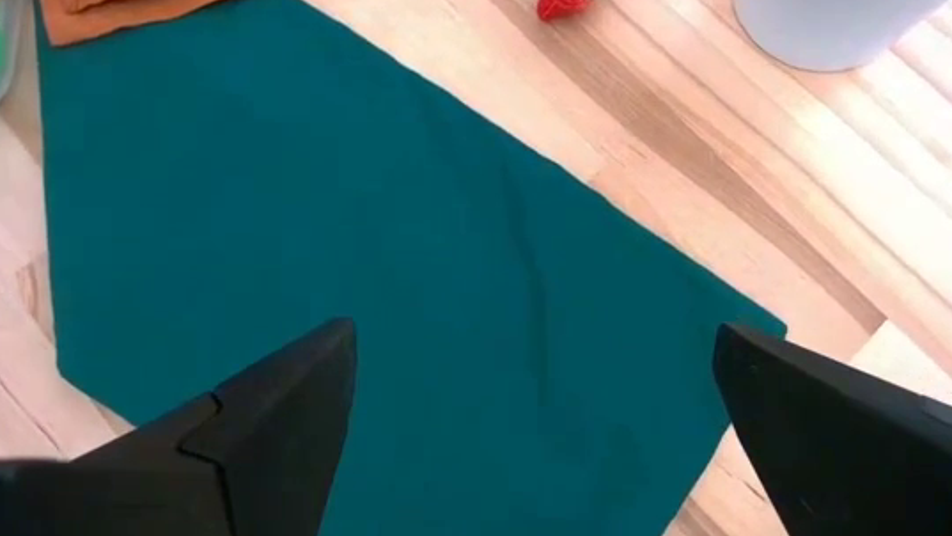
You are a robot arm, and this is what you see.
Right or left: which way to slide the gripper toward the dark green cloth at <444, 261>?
Left.
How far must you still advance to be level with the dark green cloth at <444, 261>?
~17.5 cm.
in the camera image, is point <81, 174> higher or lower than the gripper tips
Higher.
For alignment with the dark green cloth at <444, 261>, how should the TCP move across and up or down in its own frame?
Left by 2.7 cm, down by 5.3 cm.
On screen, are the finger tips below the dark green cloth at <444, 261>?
Yes.
